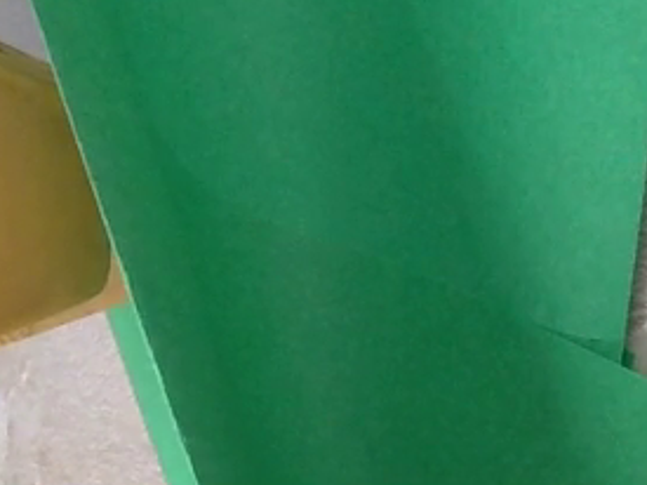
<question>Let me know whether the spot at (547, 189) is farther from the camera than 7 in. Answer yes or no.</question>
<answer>no</answer>
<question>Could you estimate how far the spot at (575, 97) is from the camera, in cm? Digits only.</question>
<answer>7.6</answer>
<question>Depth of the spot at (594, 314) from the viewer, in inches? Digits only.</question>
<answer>2.9</answer>
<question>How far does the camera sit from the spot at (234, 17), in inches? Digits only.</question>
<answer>3.7</answer>
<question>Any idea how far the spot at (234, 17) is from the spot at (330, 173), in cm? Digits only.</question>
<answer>1.9</answer>
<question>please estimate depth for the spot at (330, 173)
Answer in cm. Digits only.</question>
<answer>9.0</answer>
